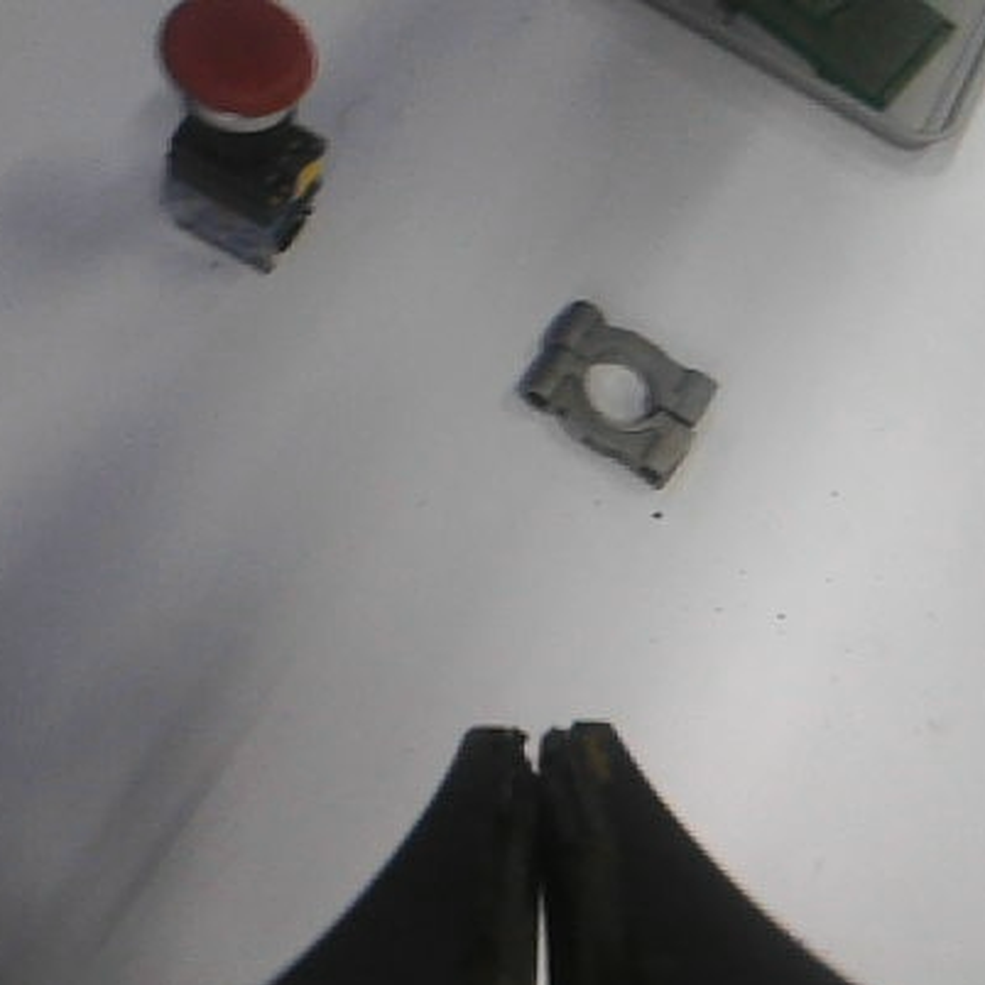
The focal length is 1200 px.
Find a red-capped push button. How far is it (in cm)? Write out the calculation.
Pixel: (241, 60)
Edge pixels: (165, 64), (314, 64)
Size in the image = 314 - 165 = 149 px
Physical size ≈ 3.7 cm
Depth = focal length × physical size / size in the image = 1200 × 3.7 / 149 = 29.8 cm
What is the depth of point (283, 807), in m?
0.317
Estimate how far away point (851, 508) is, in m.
0.386
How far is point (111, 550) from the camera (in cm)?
33.1
